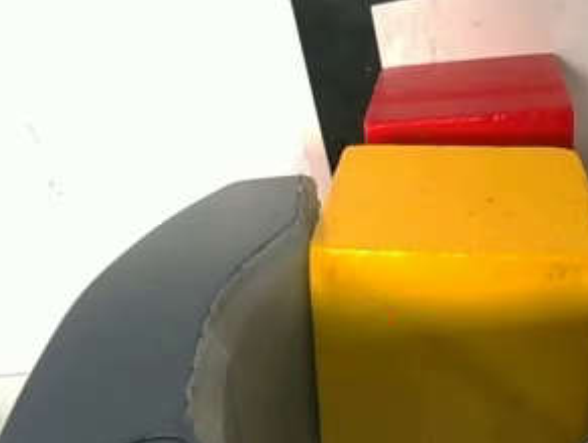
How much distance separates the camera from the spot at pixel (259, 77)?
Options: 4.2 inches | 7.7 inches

7.7 inches

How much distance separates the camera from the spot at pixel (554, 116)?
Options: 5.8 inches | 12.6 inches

5.8 inches

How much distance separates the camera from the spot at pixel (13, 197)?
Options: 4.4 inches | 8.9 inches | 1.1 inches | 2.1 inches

8.9 inches

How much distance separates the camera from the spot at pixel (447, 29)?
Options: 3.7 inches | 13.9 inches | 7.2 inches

7.2 inches

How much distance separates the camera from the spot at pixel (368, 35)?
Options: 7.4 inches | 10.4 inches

7.4 inches

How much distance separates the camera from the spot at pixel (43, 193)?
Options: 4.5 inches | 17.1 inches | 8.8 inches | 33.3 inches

8.8 inches

